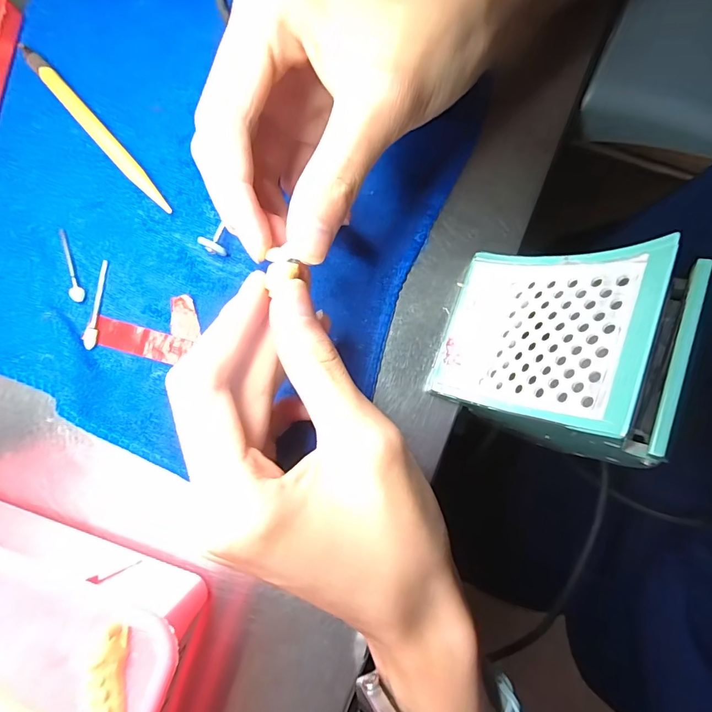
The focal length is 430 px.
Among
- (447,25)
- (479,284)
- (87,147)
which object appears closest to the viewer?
(447,25)

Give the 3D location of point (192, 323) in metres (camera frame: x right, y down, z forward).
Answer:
(-0.083, -0.016, 0.215)

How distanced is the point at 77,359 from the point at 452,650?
207 millimetres

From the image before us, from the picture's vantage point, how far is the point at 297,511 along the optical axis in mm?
133

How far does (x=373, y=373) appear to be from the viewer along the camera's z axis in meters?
0.213

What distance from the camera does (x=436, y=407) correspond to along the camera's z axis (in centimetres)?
21.3

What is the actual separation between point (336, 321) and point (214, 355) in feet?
0.287

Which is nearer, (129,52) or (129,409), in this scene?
(129,409)

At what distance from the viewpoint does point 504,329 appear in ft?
0.659

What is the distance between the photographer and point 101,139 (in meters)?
0.229

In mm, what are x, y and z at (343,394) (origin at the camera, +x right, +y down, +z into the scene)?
(-4, 13, 143)

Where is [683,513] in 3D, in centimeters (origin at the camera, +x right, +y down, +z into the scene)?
(19.1, 9.2, 24.9)

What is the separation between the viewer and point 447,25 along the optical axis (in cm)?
14.0

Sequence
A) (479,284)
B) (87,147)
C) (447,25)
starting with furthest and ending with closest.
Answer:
(87,147), (479,284), (447,25)

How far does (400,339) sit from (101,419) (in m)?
0.151

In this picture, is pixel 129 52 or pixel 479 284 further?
pixel 129 52

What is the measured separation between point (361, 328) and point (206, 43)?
187mm

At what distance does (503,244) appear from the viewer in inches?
8.83

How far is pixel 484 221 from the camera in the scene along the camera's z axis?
226mm

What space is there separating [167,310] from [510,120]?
0.222 m

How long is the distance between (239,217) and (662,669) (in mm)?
356

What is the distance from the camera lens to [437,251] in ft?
0.732
